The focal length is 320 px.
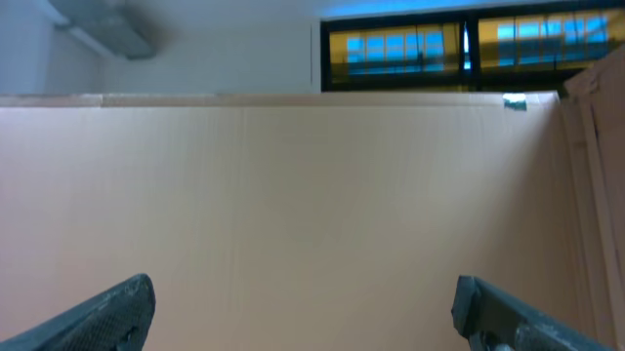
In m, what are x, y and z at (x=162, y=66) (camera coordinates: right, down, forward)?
(-1.022, -0.750, 2.190)

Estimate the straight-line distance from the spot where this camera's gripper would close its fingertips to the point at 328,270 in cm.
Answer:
59.2

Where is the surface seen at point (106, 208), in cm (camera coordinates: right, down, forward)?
(-46.8, 7.8, 72.7)

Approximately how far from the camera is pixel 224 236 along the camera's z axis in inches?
27.31

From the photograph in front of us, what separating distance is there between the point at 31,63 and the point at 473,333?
284.6 cm

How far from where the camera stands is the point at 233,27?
7.137ft

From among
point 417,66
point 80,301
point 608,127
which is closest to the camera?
point 608,127

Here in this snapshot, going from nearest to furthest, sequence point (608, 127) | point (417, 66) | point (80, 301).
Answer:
point (608, 127), point (80, 301), point (417, 66)

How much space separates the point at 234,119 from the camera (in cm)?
74.6

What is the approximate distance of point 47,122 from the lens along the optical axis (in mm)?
778

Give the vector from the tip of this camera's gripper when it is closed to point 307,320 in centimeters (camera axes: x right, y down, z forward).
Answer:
(-0.5, 26.4, 55.2)

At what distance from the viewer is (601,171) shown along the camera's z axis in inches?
25.12

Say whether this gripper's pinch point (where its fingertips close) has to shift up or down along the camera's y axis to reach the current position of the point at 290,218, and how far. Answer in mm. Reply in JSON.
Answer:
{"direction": "down", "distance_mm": 62}

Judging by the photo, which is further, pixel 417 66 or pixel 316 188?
pixel 417 66

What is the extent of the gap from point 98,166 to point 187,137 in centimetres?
22.7

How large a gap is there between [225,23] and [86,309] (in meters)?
2.432

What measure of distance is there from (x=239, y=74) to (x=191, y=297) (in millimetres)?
1748

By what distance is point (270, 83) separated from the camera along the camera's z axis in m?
2.102

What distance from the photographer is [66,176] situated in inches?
29.45

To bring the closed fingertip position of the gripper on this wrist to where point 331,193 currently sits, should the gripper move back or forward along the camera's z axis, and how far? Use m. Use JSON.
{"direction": "forward", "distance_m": 0.599}

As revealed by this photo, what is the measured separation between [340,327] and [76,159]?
72.2 centimetres

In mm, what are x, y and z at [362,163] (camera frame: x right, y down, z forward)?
(118, -25, 702)

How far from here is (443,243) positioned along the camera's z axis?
0.655 m

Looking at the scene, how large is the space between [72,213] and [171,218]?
242mm

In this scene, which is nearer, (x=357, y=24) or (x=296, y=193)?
(x=296, y=193)

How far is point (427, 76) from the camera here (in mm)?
1990

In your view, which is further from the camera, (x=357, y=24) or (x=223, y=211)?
(x=357, y=24)
